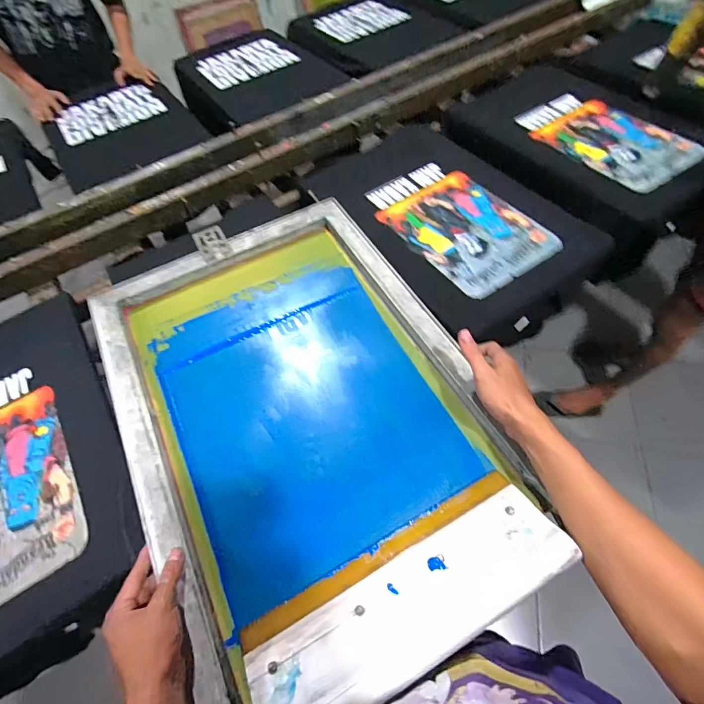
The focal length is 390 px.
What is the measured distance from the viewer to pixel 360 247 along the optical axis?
2.266 ft

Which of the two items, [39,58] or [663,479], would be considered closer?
[39,58]

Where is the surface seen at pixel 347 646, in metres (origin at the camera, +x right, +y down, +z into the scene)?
(-0.004, 0.288, 0.380)

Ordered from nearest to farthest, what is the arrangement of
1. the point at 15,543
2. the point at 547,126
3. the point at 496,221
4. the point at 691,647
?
1. the point at 691,647
2. the point at 15,543
3. the point at 496,221
4. the point at 547,126

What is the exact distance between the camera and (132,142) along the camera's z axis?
1198mm

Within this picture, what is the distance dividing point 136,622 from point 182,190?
0.88 meters

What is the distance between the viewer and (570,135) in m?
0.98

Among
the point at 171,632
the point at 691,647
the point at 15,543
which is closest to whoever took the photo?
the point at 691,647

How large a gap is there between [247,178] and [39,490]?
0.78 metres

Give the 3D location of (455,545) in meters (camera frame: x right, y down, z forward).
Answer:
(0.115, 0.215, 0.431)

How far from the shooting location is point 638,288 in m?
1.38

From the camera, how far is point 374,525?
47.9 cm

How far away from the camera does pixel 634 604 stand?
350mm

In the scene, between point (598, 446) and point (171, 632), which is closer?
point (171, 632)

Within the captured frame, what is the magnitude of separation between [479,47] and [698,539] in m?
2.11

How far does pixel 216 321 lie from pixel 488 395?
1.485 feet

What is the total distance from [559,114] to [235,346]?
1.02 meters

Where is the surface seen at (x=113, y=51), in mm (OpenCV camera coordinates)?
(-845, -1068, 1383)

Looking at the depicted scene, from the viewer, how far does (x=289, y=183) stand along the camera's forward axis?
3.392ft

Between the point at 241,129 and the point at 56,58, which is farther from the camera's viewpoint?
the point at 56,58

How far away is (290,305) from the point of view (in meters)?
0.67

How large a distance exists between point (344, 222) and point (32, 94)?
4.189 ft

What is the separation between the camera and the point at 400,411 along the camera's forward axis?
22.09 inches
